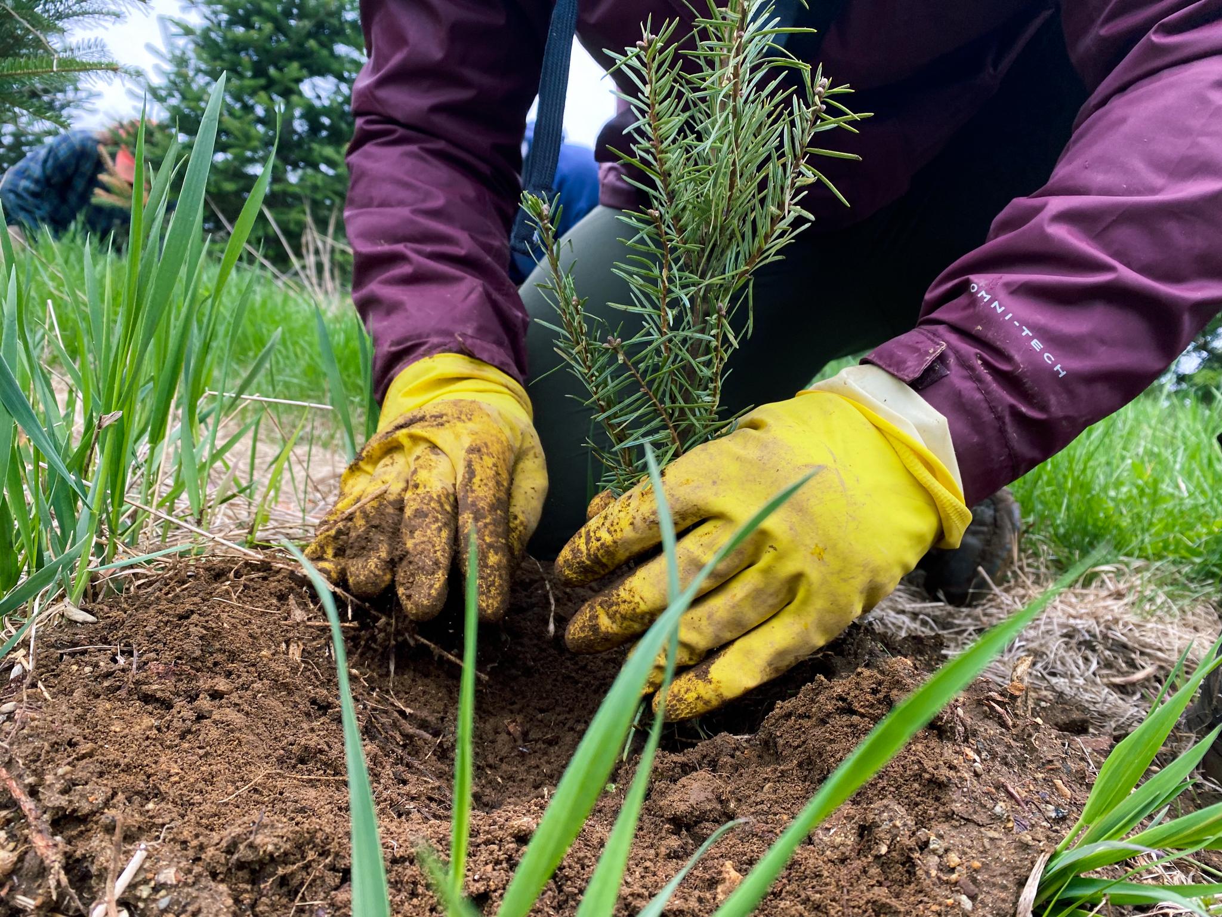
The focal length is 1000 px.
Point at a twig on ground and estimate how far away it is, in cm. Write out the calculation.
Pixel: (194, 529)
Edges: (126, 500), (262, 557)
Size in the image = √((262 − 126)² + (557 − 500)²) = 147 px
True size ≈ 7.7 cm
Distance from the camera = focal length × true size / size in the image = 1000 × 7.7 / 147 = 52.4 cm
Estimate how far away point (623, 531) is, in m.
0.51
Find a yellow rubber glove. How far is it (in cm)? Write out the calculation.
Pixel: (780, 556)
Edges: (567, 641), (934, 457)
Size in the image = √((934 − 567)² + (641 − 457)²) = 411 px
True size ≈ 20.6 cm
Distance from the camera = focal length × true size / size in the image = 1000 × 20.6 / 411 = 50.1 cm
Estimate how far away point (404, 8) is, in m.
0.77
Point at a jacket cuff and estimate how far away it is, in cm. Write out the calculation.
Pixel: (954, 403)
Edges: (908, 332), (1005, 486)
Size in the image = √((1005 − 908)² + (486 − 332)²) = 182 px
True size ≈ 9.4 cm
Distance from the camera = focal length × true size / size in the image = 1000 × 9.4 / 182 = 51.6 cm
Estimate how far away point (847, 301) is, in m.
0.91
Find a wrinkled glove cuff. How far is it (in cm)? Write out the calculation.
Pixel: (453, 388)
Edges: (386, 390), (524, 389)
Size in the image = √((524 − 386)² + (390 − 389)²) = 138 px
True size ≈ 9.7 cm
Distance from the camera = focal length × true size / size in the image = 1000 × 9.7 / 138 = 70.3 cm
